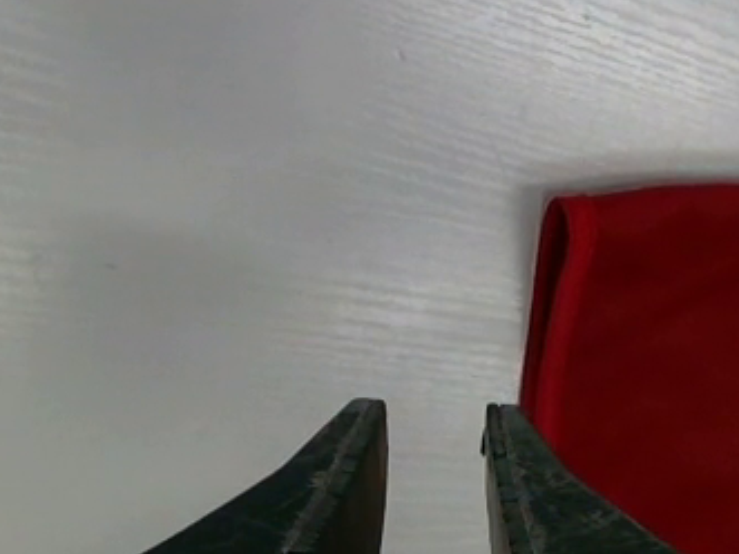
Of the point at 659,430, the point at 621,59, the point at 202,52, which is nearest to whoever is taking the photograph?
the point at 202,52

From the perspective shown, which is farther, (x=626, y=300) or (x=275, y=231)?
(x=626, y=300)

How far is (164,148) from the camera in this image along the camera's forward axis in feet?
0.689

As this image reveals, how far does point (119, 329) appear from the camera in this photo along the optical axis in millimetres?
222

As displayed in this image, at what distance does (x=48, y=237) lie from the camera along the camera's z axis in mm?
211

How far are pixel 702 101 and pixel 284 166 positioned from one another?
0.380 feet

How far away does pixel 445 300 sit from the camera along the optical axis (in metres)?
0.238

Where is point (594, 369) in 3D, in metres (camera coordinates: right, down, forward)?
(0.067, 0.027, 0.252)

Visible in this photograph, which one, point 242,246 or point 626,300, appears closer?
point 242,246

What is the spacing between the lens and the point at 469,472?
0.258 metres

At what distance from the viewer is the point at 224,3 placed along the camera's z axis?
20.3 centimetres

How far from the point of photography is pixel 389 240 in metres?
0.229

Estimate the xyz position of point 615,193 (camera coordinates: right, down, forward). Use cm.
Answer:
(6.8, -2.3, 23.8)

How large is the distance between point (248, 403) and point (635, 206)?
11.7cm

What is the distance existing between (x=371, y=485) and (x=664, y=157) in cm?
14.6

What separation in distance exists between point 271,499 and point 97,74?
13.3 cm

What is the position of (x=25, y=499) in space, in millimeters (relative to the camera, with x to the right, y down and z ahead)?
(-87, 57, 230)

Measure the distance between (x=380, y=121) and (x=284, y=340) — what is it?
0.202ft

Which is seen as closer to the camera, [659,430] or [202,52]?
[202,52]

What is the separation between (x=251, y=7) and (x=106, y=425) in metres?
0.109

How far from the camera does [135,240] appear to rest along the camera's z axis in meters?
0.215

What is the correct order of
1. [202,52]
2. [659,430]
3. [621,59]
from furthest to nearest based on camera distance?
[659,430], [621,59], [202,52]

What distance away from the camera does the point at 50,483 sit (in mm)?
230
